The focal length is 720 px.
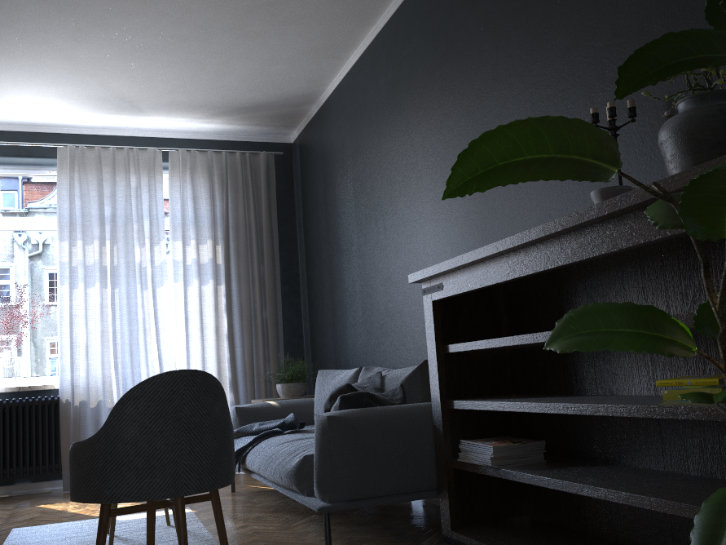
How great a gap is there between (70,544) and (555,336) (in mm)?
3322

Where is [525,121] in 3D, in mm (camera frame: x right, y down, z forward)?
(242, -224, 1079)

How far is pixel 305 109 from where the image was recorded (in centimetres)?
614

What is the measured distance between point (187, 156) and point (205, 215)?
55 cm

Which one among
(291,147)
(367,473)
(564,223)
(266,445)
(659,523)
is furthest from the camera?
(291,147)

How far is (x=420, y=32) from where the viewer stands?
415 cm

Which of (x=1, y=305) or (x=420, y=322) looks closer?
(x=420, y=322)

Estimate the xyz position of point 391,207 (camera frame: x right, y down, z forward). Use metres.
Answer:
(0.18, -0.41, 4.59)

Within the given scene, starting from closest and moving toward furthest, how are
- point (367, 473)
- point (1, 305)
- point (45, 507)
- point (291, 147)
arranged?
point (367, 473) < point (45, 507) < point (1, 305) < point (291, 147)

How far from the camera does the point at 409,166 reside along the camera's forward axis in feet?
14.2

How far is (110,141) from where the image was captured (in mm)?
6242

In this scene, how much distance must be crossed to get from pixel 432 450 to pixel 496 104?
5.28ft

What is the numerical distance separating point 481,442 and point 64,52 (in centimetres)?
379

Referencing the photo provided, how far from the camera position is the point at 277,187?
6.70m

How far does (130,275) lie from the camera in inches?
233

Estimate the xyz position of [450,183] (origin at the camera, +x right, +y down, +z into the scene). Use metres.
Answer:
(0.13, -0.14, 1.12)

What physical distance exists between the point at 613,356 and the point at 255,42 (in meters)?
3.35

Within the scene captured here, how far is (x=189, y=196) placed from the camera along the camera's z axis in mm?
6233

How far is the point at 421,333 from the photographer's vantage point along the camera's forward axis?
4198 millimetres

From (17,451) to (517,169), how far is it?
218 inches

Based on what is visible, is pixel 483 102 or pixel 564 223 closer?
pixel 564 223

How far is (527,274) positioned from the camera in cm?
241

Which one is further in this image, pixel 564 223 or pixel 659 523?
pixel 659 523
